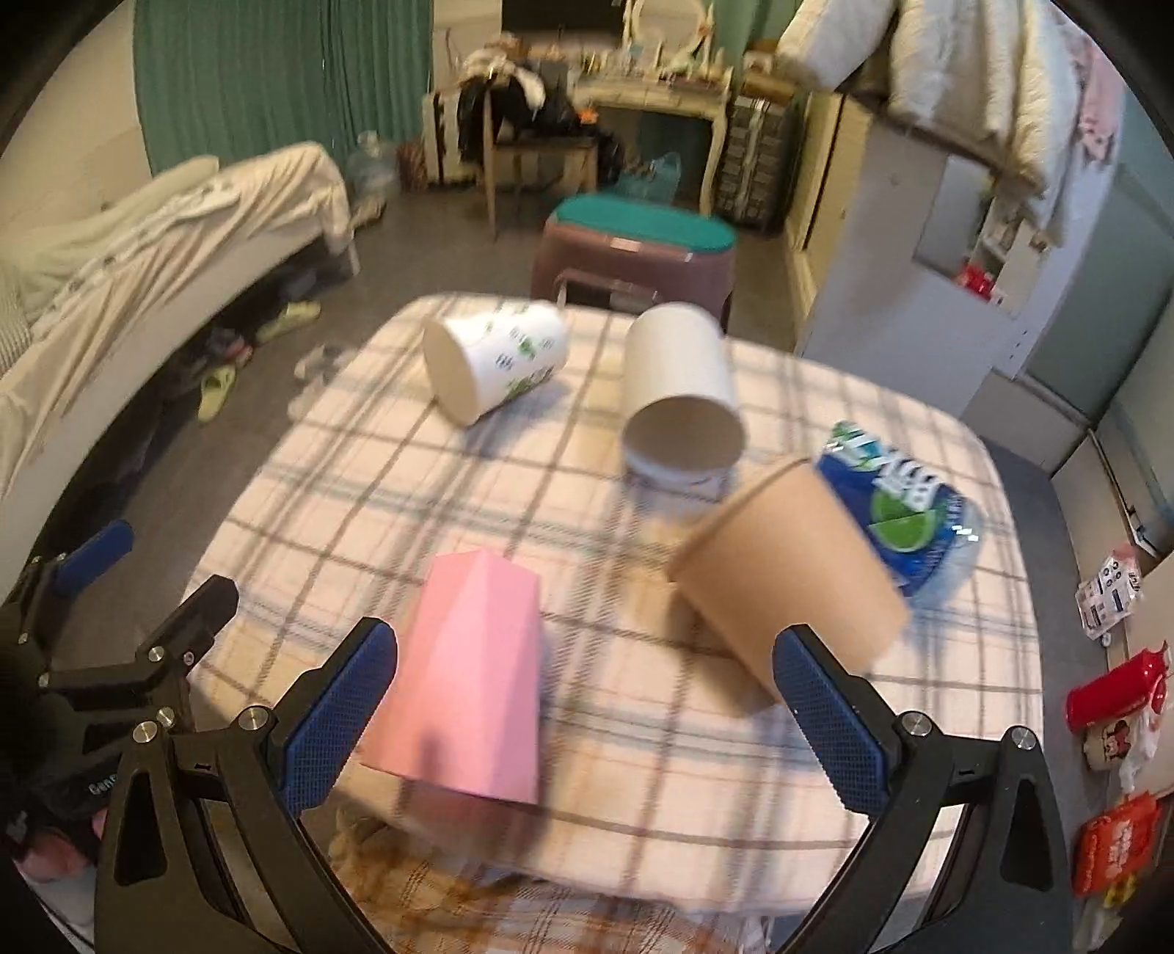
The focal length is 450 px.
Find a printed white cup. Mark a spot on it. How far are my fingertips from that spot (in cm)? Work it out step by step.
Where the fingertips would meet: at (590, 617), depth ≈ 12.9 cm
Printed white cup: at (495, 360), depth ≈ 25.6 cm
Forward = object depth - fingertip depth = 25.6 - 12.9 = 12.7 cm
Right of the fingertips ≈ -5.5 cm
Down from the fingertips ≈ -11.4 cm
Straight-line distance = sqrt(forward^2 + right^2 + down^2) = sqrt(12.7^2 + (-5.5)^2 + (-11.4)^2) = 17.9 cm
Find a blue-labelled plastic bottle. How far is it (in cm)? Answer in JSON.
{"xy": [906, 514], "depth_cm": 18.8}
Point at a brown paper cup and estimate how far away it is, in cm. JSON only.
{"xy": [793, 579], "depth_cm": 15.4}
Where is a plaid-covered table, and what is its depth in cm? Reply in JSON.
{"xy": [366, 470], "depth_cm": 26.6}
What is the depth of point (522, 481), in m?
0.266
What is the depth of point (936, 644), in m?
0.204
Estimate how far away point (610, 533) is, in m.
0.247
